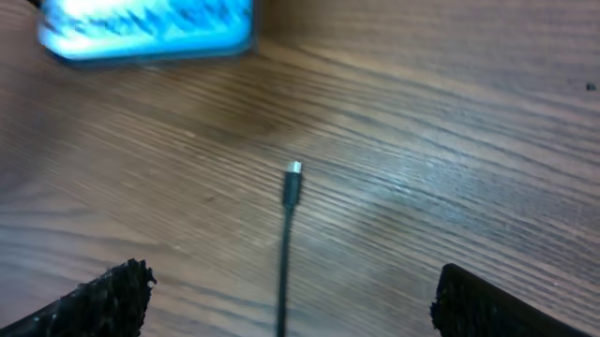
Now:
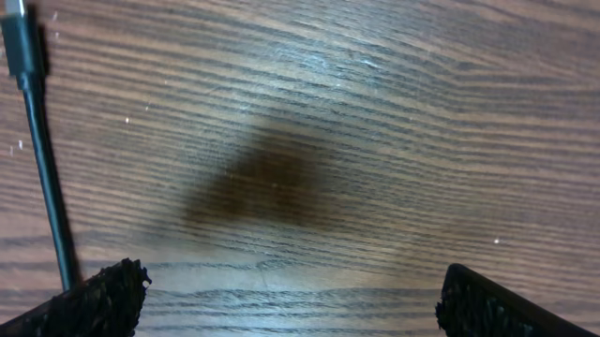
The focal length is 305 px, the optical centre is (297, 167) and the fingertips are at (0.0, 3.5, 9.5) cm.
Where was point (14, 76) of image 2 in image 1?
[282, 204]
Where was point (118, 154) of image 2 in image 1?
[325, 261]
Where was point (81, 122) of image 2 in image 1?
[309, 236]
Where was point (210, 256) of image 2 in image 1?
out of view
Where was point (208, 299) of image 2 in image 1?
out of view
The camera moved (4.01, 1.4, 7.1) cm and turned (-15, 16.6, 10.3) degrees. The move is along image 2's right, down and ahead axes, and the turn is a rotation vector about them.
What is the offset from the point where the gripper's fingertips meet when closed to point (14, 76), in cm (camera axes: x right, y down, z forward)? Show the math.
In image 1: (282, 204)
Lens distortion: small
Without the rotation = (282, 204) rotated by (15, -16.6, -10.3) degrees = (189, 134)
Parallax in x = 189 - 14 = 175 px
Pixels from centre = 189 - 297 = -108 px
Depth = (focal length * move right - pixels from centre * move ahead) / parallax = (305 * 4.01 - (-108) * 7.1) / 175 = (1223.05 - (-766.8)) / 175 = 1989.85 / 175 = 11.4 cm
Right of the camera = (x - centre x) * depth / focal length = (14 - 297) * 11.4 / 305 = -10.6 cm
Down from the camera = (y - centre y) * depth / focal length = (76 - 167) * 11.4 / 305 = -3.4 cm
Offset = (right, down, depth) - fingertips = (-10.6, -3.4, 11.4) - (0.0, 3.5, 9.5) = (-10.6, -6.9, 1.9) cm
Between the fingers? no
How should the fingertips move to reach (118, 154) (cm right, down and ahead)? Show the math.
In image 1: (325, 261)
Lens distortion: small
Without the rotation = (325, 261) rotated by (15, -16.6, -10.3) degrees = (245, 180)
Parallax in x = 245 - 118 = 127 px
Pixels from centre = 245 - 297 = -52 px
Depth = (focal length * move right - pixels from centre * move ahead) / parallax = (305 * 4.01 - (-52) * 7.1) / 127 = (1223.05 - (-369.2)) / 127 = 1592.25 / 127 = 12.5 cm
Right of the camera = (x - centre x) * depth / focal length = (118 - 297) * 12.5 / 305 = -7.3 cm
Down from the camera = (y - centre y) * depth / focal length = (154 - 167) * 12.5 / 305 = -0.5 cm
Offset = (right, down, depth) - fingertips = (-7.3, -0.5, 12.5) - (0.0, 3.5, 9.5) = (-7.3, -4.0, 3.0) cm
Between the fingers? no
